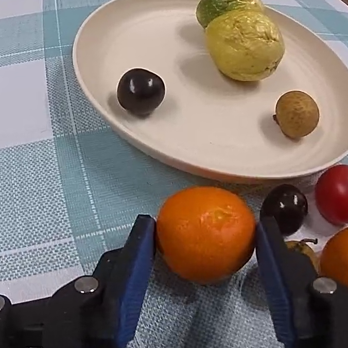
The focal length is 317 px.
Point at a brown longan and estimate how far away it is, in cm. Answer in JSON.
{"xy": [297, 115], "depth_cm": 17.8}
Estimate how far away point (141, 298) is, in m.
0.090
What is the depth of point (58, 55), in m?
0.205
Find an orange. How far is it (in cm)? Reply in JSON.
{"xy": [207, 240], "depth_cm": 10.9}
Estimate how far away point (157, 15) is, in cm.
24.5
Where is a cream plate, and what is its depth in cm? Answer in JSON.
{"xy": [132, 26], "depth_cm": 22.8}
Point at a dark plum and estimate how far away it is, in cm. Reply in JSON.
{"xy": [141, 91], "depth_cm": 16.4}
